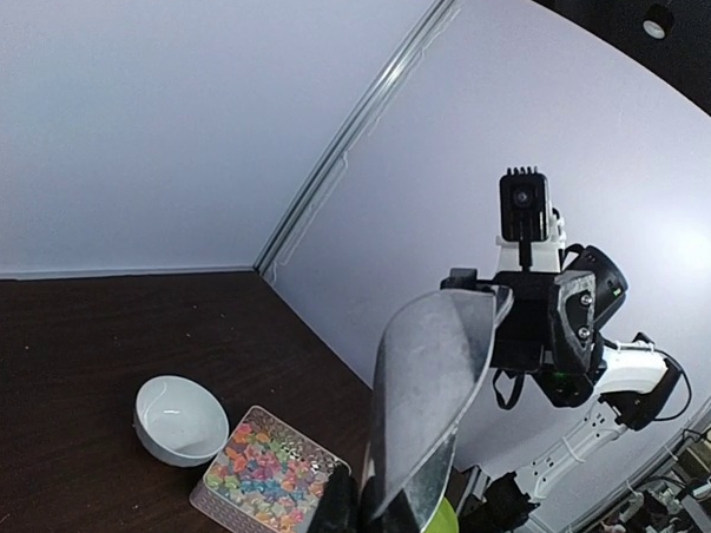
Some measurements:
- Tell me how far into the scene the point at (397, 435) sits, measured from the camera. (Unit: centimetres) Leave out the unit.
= 8.3
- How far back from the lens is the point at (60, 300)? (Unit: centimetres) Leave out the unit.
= 49.1
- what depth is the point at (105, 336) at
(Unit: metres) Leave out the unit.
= 0.503
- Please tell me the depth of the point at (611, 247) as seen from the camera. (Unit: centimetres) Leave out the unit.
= 66.9
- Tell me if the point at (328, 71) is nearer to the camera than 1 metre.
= yep
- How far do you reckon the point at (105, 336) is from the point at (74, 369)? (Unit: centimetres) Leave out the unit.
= 8.8
